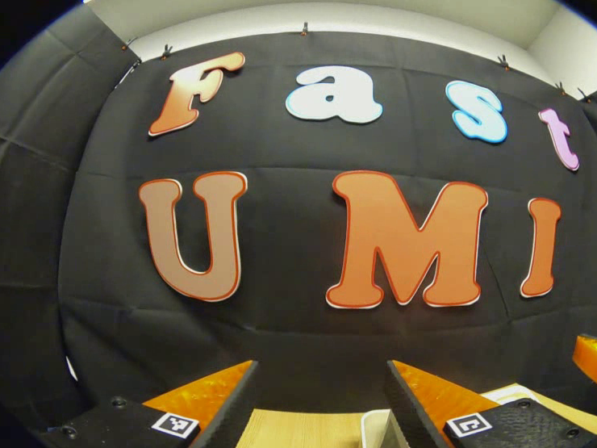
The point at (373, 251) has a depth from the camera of 52 centimetres.
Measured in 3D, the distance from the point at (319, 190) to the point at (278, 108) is 28 centimetres.
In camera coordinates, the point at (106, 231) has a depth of 57 centimetres.
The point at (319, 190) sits 56 centimetres from the camera.
